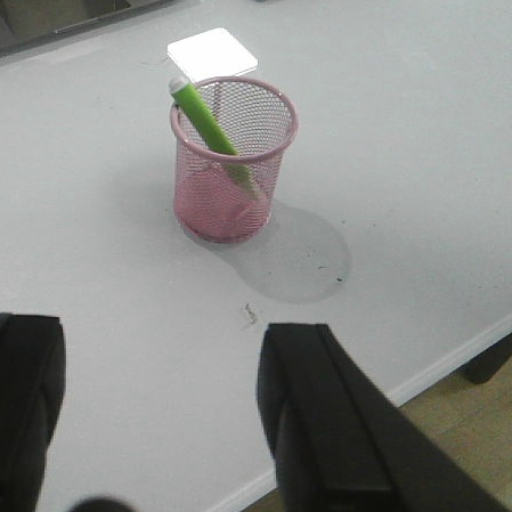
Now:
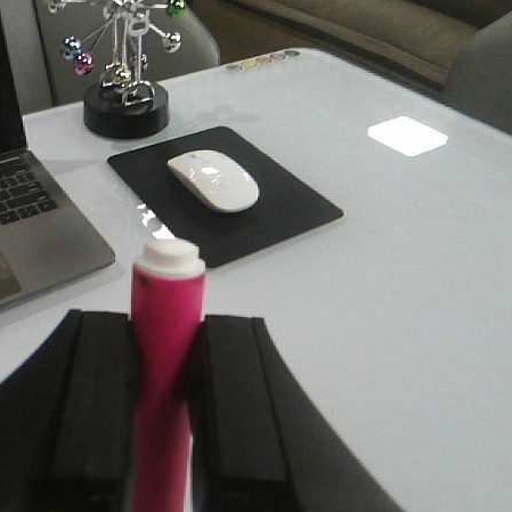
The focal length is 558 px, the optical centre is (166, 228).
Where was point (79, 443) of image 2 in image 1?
on the gripper
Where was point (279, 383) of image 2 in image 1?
on the gripper
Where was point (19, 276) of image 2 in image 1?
out of view
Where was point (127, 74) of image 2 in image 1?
out of view
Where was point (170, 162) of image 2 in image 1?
out of view
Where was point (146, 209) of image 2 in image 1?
out of view
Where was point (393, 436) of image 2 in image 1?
[379, 85]
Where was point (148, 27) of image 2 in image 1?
out of view
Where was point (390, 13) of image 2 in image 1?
out of view
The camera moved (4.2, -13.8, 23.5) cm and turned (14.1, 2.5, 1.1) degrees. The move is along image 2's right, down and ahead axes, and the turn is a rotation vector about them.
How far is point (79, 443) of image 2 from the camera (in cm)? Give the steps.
In image 1: it moves with the camera, so can't triangulate
Estimated depth ≈ 7.8 cm
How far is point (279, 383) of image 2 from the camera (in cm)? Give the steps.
In image 1: it moves with the camera, so can't triangulate
Estimated depth ≈ 9.4 cm
